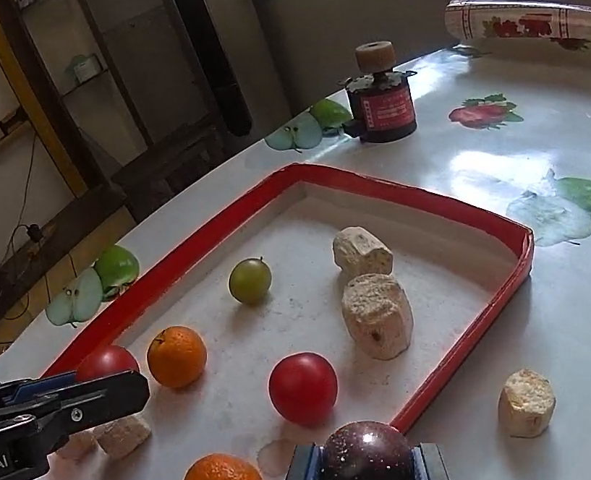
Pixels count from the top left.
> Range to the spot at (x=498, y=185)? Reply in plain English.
From the lens, the spot at (x=498, y=185) is about 0.301 metres away.
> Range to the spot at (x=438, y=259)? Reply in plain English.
From the lens, the spot at (x=438, y=259) is about 0.255 metres away.
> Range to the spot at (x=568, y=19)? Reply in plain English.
From the lens, the spot at (x=568, y=19) is about 0.399 metres away.
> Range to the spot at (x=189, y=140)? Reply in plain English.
From the lens, the spot at (x=189, y=140) is about 1.601 metres away.
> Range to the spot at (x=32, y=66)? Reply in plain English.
From the lens, the spot at (x=32, y=66) is about 1.584 metres away.
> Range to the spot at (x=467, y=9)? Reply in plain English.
From the lens, the spot at (x=467, y=9) is about 0.488 metres away.
